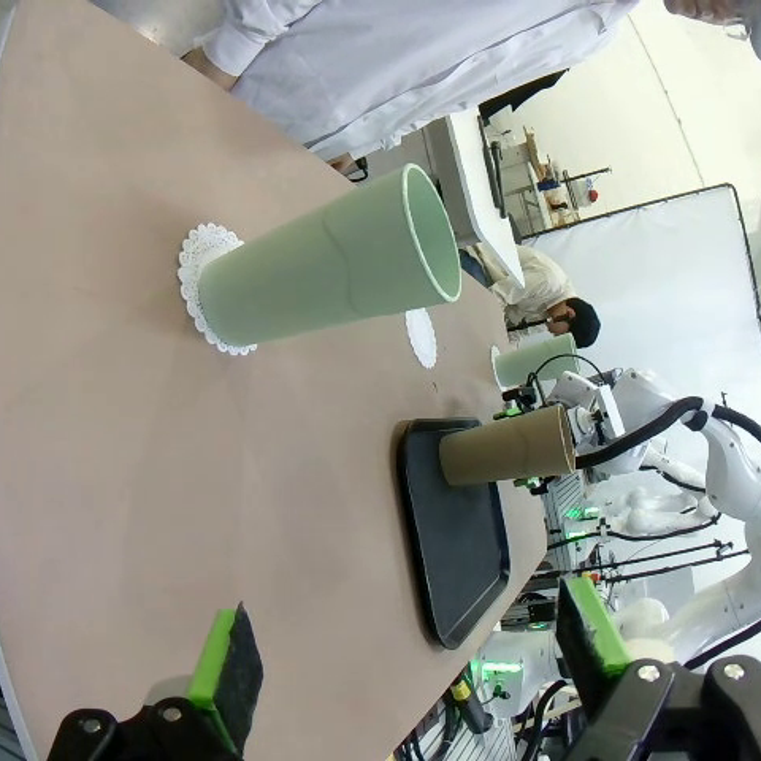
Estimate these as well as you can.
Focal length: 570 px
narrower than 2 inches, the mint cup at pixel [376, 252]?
No
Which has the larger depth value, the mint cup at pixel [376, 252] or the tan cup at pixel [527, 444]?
Of the mint cup at pixel [376, 252] and the tan cup at pixel [527, 444], the camera is farther from the tan cup.
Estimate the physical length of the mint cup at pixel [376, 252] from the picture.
The actual length of the mint cup at pixel [376, 252] is close to 172 millimeters.
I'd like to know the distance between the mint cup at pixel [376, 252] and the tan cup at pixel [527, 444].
The distance from the mint cup at pixel [376, 252] to the tan cup at pixel [527, 444] is 409 millimeters.
